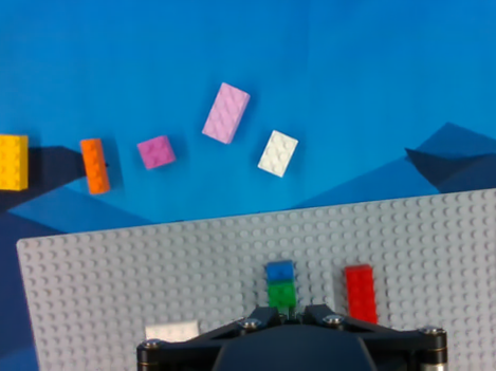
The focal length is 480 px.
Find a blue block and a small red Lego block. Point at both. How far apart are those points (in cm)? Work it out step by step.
Blue block: pixel (279, 269), depth ≈ 29.3 cm
Small red Lego block: pixel (357, 272), depth ≈ 29.4 cm
Difference across the image ≈ 4.8 cm
Depth difference = 29.4 - 29.3 = 0.1 cm
Total distance = sqrt(difference across the image^2 + depth difference^2) = sqrt(4.8^2 + 0.1^2) = 4.8 cm
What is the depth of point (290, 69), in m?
0.288
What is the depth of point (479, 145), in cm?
29.5
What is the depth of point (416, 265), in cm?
30.2
